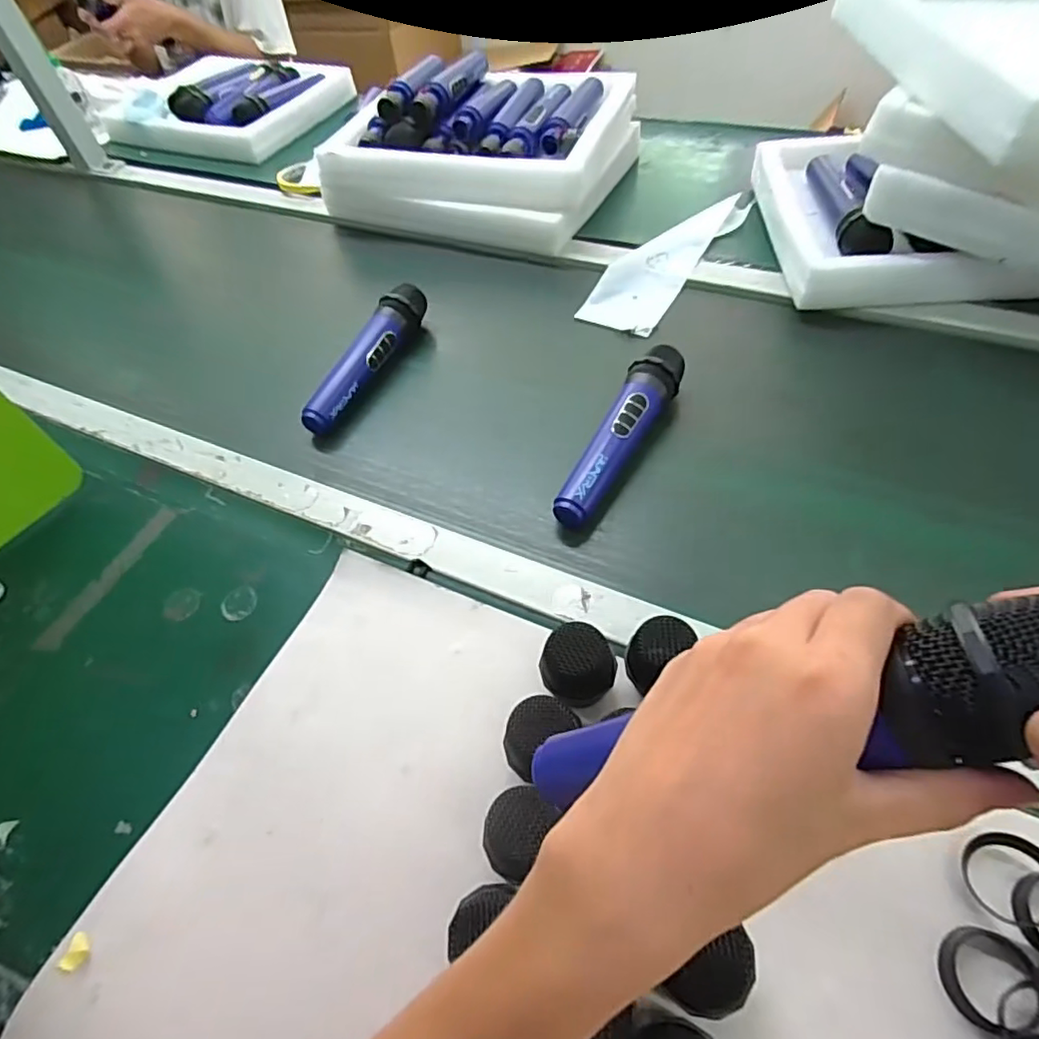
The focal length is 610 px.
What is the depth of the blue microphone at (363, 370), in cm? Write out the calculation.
Edge pixels: (418, 288), (313, 437)
Actual span across the view ≈ 18.9 cm
Span in pixels = √((418 - 313)² + (437 - 288)²) = 182 px
Depth = focal length × actual span / span in pixels = 610 × 18.9 / 182 = 63.3 cm
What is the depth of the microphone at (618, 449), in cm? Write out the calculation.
Edge pixels: (675, 348), (563, 529)
Actual span across the view ≈ 18.5 cm
Span in pixels = √((675 - 563)² + (529 - 348)²) = 213 px
Depth = focal length × actual span / span in pixels = 610 × 18.5 / 213 = 53.0 cm
